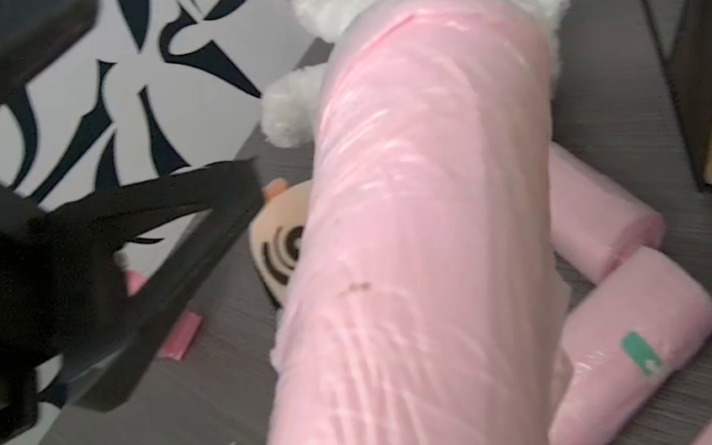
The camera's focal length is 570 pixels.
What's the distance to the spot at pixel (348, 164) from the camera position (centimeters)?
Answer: 10 cm from the camera.
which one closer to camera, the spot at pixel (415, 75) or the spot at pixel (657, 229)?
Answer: I'd say the spot at pixel (415, 75).
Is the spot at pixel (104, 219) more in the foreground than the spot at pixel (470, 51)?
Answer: no
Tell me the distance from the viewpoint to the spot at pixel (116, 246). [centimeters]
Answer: About 20 cm from the camera.
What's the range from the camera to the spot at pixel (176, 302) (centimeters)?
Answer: Approximately 18 cm.
